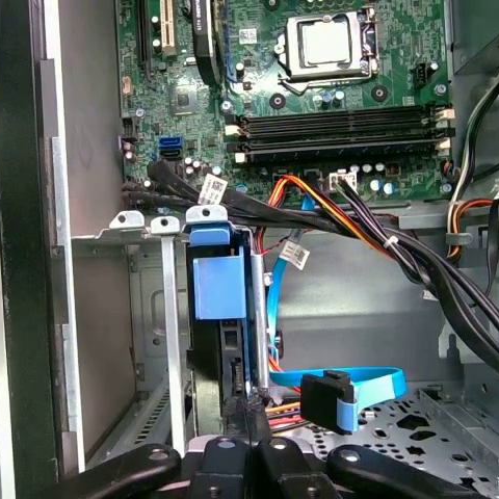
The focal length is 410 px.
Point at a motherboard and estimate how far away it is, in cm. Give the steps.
Location: (247, 93)
Endpoints: (122, 100), (449, 100)
Size in the image = 449 − 122 = 327 px
Physical size ≈ 24.4 cm
Depth = focal length × physical size / size in the image = 410 × 24.4 / 327 = 30.6 cm
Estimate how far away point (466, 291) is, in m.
0.226
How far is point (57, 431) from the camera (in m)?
0.165
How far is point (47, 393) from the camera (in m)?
0.162
